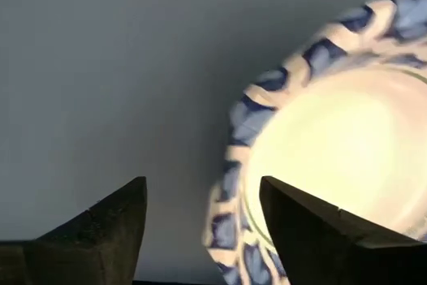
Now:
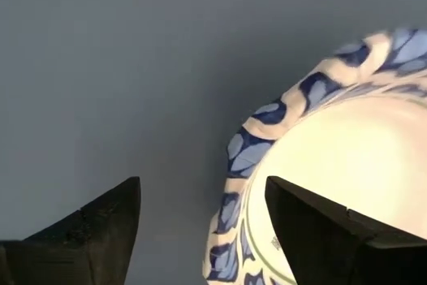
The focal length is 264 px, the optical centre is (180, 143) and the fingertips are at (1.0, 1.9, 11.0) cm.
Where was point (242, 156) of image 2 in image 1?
[244, 123]
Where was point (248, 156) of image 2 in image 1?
[250, 123]
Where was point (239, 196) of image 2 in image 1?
[239, 165]
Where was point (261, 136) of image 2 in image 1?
[265, 103]
